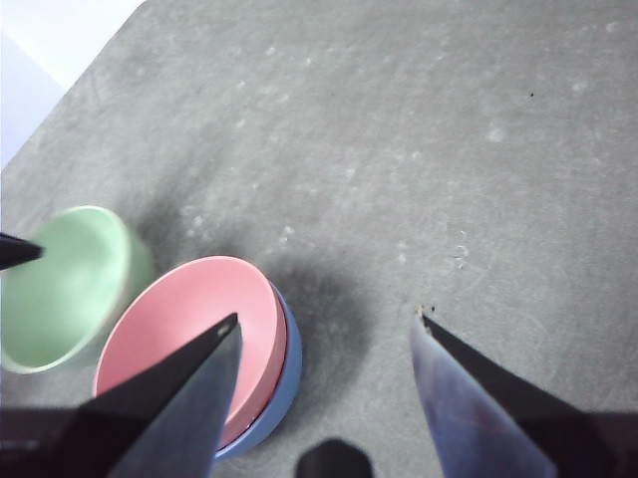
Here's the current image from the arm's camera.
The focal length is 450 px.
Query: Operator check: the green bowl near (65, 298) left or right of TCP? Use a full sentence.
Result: Relative to the end effector, the green bowl falls on the left.
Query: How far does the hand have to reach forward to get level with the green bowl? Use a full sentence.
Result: The axial distance from the jaws to the green bowl is 296 millimetres.
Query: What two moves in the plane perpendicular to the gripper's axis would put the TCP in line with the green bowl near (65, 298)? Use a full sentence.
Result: To line the gripper up with the green bowl near (65, 298) in its own frame, it should move 262 millimetres to the left and 148 millimetres down.
